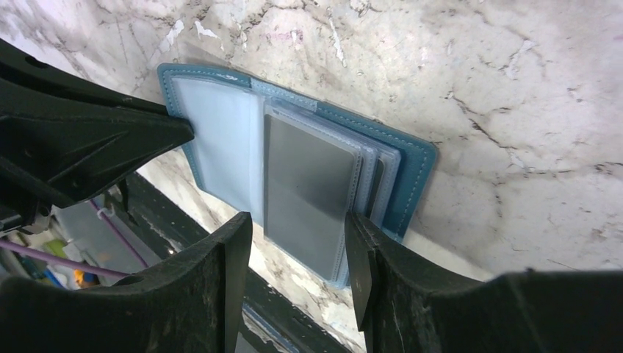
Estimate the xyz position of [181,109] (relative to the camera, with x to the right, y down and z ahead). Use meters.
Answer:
(-0.080, -0.042, 0.193)

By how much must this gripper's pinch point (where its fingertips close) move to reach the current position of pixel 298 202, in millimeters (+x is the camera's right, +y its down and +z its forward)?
(-1, -6, 22)

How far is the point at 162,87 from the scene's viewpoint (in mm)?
184

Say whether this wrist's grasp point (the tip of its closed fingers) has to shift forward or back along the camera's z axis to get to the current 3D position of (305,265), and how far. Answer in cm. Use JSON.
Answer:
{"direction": "forward", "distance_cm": 4.3}

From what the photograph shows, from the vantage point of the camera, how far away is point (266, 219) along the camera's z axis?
0.196 m

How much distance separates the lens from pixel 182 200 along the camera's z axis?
11.52 inches

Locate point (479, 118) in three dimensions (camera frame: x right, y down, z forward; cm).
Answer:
(5.9, -2.1, 11.2)

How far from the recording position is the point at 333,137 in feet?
0.457

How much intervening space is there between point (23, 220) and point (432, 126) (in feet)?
0.683

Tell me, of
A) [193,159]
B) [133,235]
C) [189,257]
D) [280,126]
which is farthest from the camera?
[133,235]

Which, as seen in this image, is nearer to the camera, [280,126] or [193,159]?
[280,126]

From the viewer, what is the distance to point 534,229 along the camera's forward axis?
0.117 m

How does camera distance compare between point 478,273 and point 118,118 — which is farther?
point 118,118

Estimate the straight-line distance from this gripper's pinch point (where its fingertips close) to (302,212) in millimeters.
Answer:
23

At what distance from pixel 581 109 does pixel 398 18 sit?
0.212 ft

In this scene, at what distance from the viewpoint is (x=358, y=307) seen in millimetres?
116

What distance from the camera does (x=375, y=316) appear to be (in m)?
0.088

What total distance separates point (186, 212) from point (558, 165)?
0.922 feet

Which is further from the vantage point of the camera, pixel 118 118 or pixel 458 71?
pixel 118 118

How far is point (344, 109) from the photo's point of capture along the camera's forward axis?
0.471ft

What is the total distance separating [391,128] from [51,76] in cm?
17.3

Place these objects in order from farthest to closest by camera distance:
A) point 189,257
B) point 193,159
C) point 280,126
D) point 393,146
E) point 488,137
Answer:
1. point 193,159
2. point 280,126
3. point 393,146
4. point 488,137
5. point 189,257

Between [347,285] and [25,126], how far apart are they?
0.182 m

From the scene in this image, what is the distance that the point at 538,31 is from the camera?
92mm

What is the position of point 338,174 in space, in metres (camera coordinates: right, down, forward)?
(0.011, -0.002, 0.145)

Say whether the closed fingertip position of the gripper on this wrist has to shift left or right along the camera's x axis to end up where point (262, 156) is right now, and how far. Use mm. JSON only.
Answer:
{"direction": "left", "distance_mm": 21}

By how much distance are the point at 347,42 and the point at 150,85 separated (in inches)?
6.82
